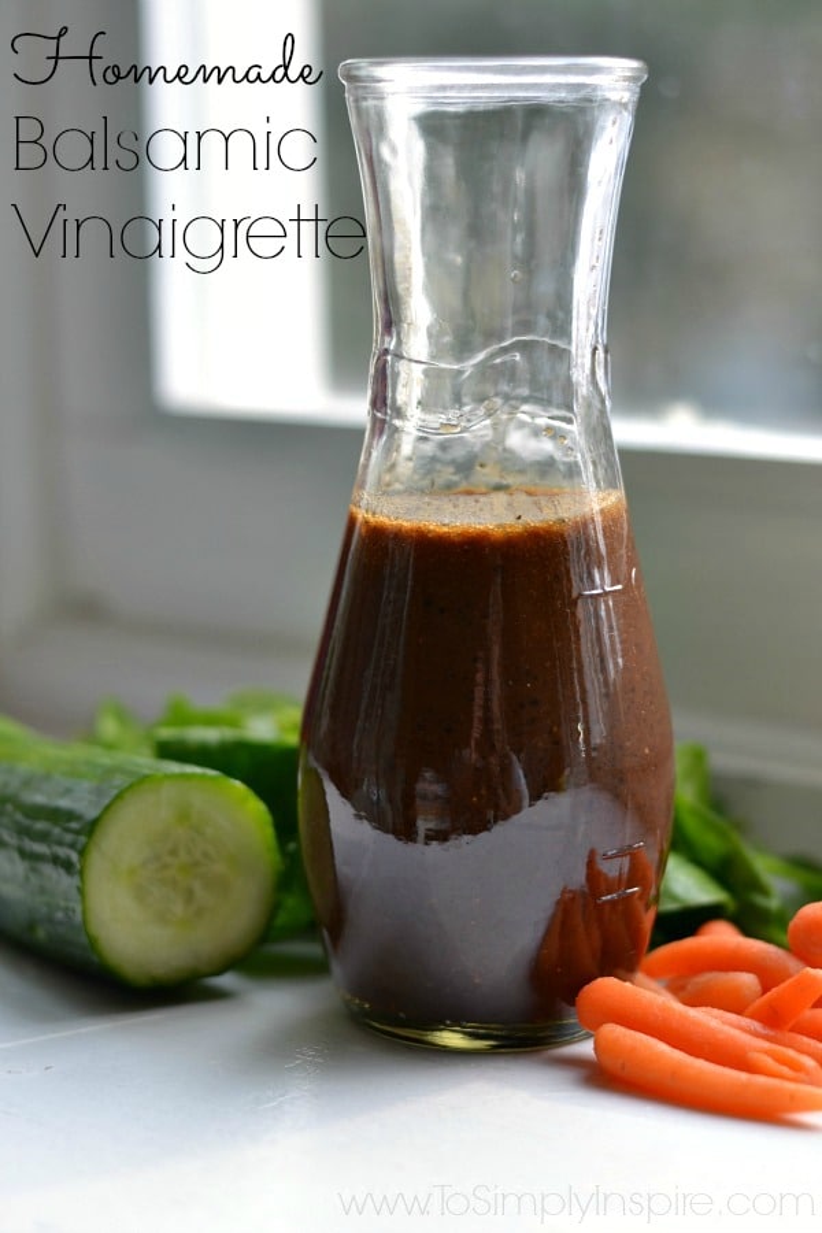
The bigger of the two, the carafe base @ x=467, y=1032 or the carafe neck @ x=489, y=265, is the carafe neck.
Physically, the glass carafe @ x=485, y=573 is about 18.7 centimetres in length.
